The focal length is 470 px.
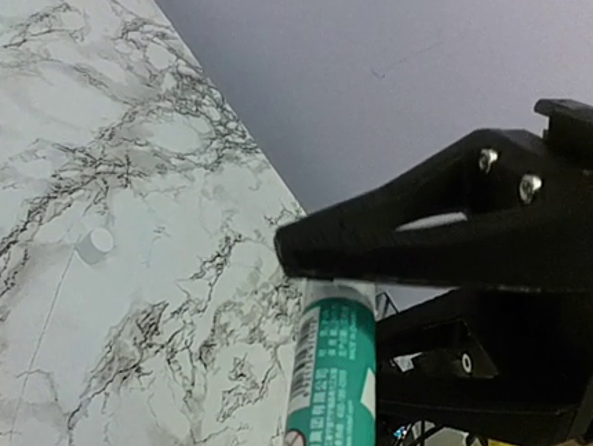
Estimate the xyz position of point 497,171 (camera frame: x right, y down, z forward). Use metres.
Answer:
(0.054, -0.014, 0.116)

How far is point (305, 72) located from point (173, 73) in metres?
0.186

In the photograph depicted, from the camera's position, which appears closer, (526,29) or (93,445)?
(93,445)

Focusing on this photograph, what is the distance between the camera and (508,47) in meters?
0.523

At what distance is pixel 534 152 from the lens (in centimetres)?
10.8

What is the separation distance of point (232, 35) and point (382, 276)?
613 millimetres

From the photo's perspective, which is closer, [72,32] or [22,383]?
[22,383]

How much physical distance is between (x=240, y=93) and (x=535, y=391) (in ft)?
2.013

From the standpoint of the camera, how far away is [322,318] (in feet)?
0.358

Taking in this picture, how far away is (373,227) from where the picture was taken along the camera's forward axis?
0.365ft

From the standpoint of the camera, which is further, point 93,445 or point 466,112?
point 466,112

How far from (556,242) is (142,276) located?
0.317 metres

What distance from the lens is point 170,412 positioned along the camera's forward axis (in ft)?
0.999

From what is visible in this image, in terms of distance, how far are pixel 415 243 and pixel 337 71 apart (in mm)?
553

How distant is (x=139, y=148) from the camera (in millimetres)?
420

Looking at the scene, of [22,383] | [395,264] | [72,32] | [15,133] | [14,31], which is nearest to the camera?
[395,264]

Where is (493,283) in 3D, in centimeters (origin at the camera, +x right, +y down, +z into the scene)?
(4.3, 1.3, 9.4)

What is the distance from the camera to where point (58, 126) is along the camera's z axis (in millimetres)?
349

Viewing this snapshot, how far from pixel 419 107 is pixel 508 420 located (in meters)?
0.530

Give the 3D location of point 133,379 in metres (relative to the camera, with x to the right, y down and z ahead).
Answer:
(-0.113, 0.106, 0.295)

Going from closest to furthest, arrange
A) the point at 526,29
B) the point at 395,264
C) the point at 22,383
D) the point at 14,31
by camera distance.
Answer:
1. the point at 395,264
2. the point at 22,383
3. the point at 14,31
4. the point at 526,29

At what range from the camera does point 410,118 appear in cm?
59.7

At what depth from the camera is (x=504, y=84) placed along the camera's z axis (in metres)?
0.541
